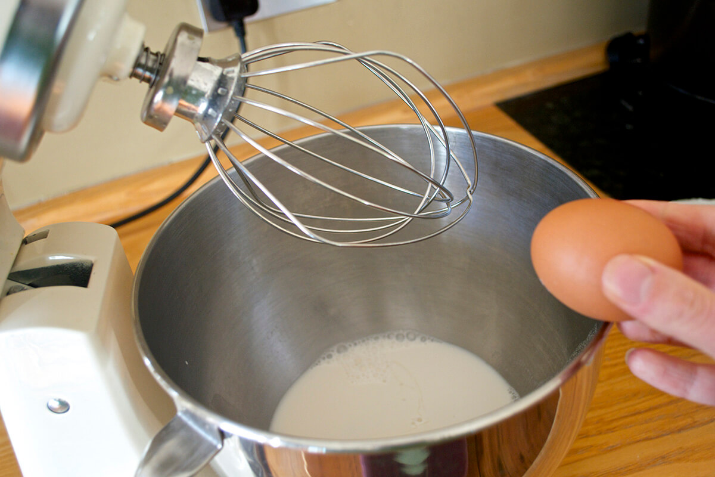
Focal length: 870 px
breadth of the brown egg: 50 mm
